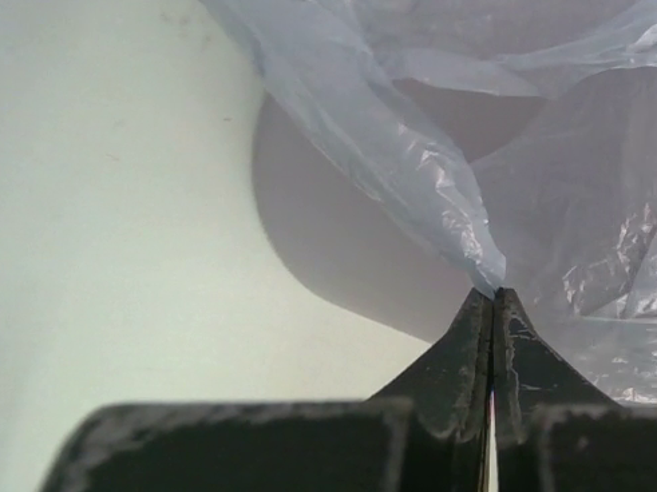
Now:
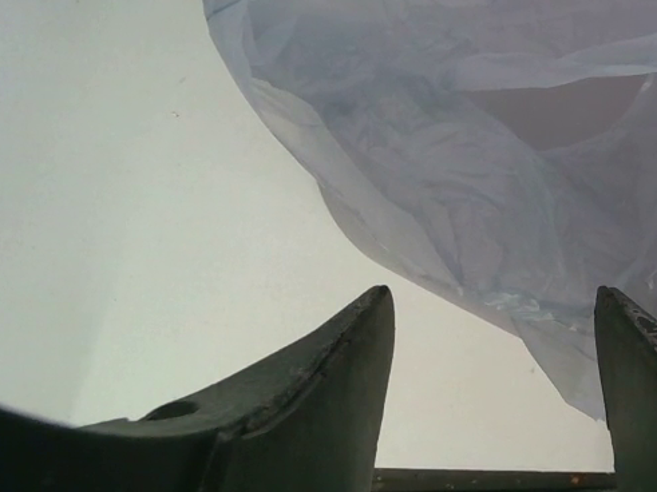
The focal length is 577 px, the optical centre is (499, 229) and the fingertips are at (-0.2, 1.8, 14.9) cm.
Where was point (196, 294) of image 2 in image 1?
[133, 338]
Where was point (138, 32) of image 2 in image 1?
[74, 81]
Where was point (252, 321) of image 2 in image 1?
[193, 363]
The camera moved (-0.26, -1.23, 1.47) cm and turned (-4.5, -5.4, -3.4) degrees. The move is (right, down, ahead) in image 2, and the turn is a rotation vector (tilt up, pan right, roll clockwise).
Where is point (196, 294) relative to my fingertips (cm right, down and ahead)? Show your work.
In image 1: (133, 338)
Lens distortion: small
Corrected for the turn = (133, 338) rotated by (4.5, 5.4, 3.4) degrees = (204, 268)
Parallax in y = 268 - 294 = -26 px
Pixels from centre = 268 - 229 = 39 px
Depth = (focal length * move down - pixels from centre * move ahead) / parallax = (577 * (-1.23) - 39 * 1.47) / (-26) = (-709.71 - 57.33) / (-26) = -767.04 / (-26) = 29.5 cm
Right of the camera = (x - centre x) * depth / focal length = (196 - 499) * 29.5 / 577 = -15.5 cm
Down from the camera = (y - centre y) * depth / focal length = (294 - 229) * 29.5 / 577 = 3.3 cm
From the fingertips = (right, down, depth) - fingertips = (-15.5, 3.3, 29.5) - (-0.2, 1.8, 14.9) = (-15.3, 1.5, 14.6) cm
If I closed now, would that point be between the fingertips? no
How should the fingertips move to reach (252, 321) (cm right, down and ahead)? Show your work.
In image 1: (193, 363)
Lens distortion: small
Corrected for the turn = (193, 363) rotated by (4.5, 5.4, 3.4) degrees = (257, 296)
Parallax in y = 296 - 321 = -25 px
Pixels from centre = 296 - 229 = 67 px
Depth = (focal length * move down - pixels from centre * move ahead) / parallax = (577 * (-1.23) - 67 * 1.47) / (-25) = (-709.71 - 98.49) / (-25) = -808.2 / (-25) = 32.3 cm
Right of the camera = (x - centre x) * depth / focal length = (252 - 499) * 32.3 / 577 = -13.8 cm
Down from the camera = (y - centre y) * depth / focal length = (321 - 229) * 32.3 / 577 = 5.2 cm
From the fingertips = (right, down, depth) - fingertips = (-13.8, 5.2, 32.3) - (-0.2, 1.8, 14.9) = (-13.6, 3.4, 17.4) cm
If I closed now, would that point be between the fingertips? no
